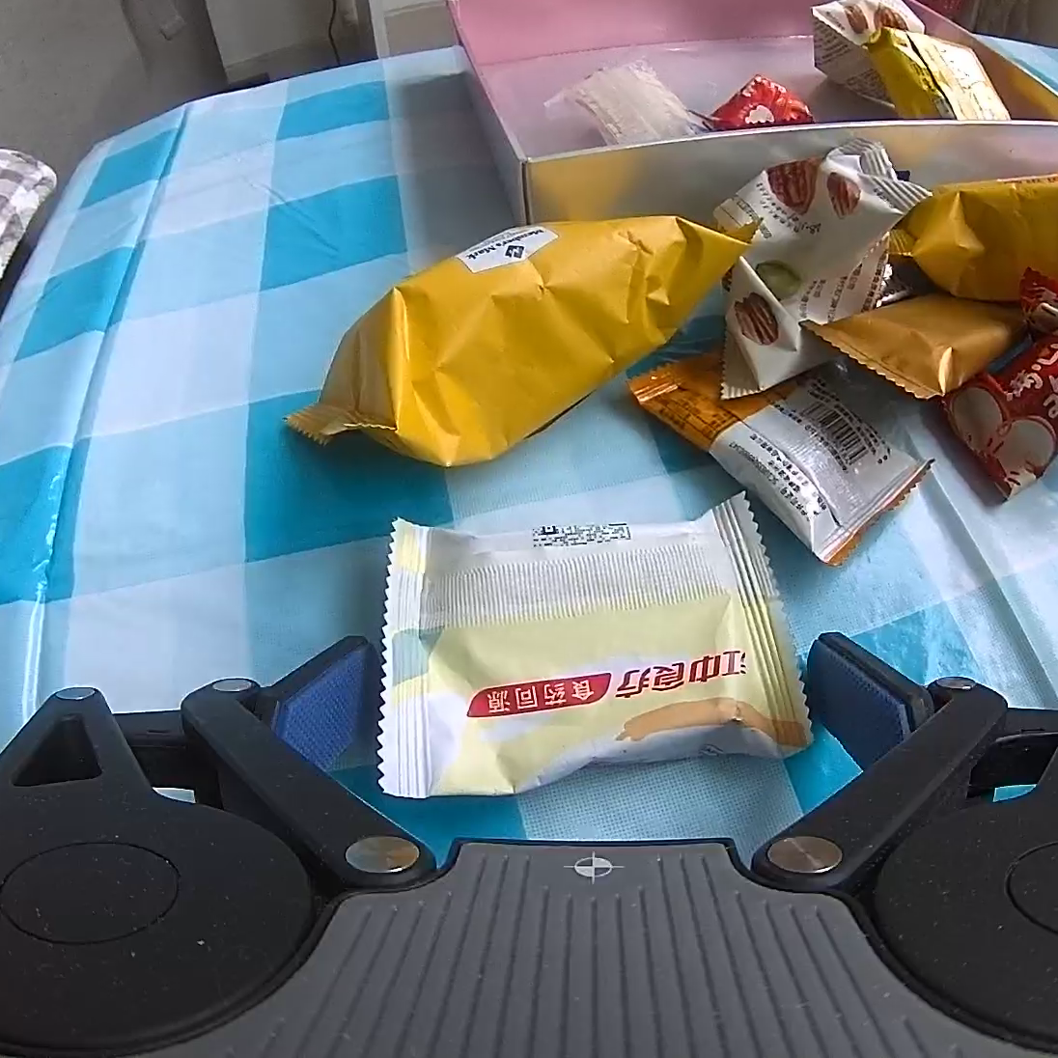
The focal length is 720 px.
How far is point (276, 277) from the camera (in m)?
0.234
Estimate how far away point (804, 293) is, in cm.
18.0
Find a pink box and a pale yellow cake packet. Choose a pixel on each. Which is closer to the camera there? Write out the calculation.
Pink box: at (789, 142), depth ≈ 21.0 cm
Pale yellow cake packet: at (586, 654), depth ≈ 14.1 cm
Compare the depths: 14.1 < 21.0
Answer: pale yellow cake packet
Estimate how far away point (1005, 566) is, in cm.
16.8
